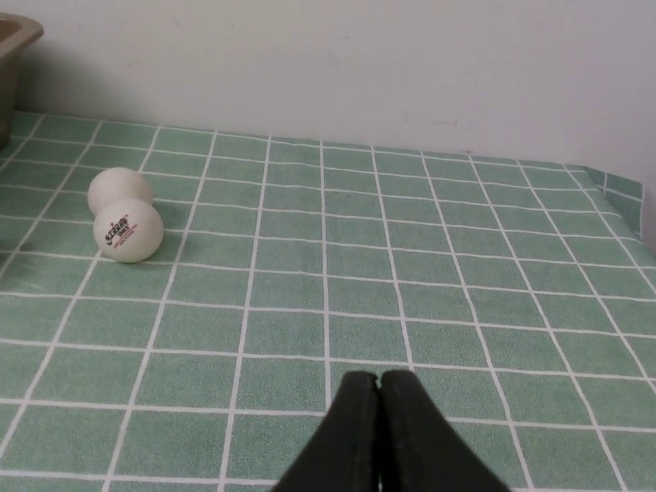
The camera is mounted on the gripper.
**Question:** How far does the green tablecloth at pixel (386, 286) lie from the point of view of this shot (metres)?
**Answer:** 0.399 m or so.

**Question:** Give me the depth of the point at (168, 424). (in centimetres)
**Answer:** It's about 29.2 cm away.

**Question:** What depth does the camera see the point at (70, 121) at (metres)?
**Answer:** I'd say 0.546 m.

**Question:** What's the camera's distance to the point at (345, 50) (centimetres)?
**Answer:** The depth is 52.8 cm.

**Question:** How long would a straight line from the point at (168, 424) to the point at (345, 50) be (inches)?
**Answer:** About 13.9 in.

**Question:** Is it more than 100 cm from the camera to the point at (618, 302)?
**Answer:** No.

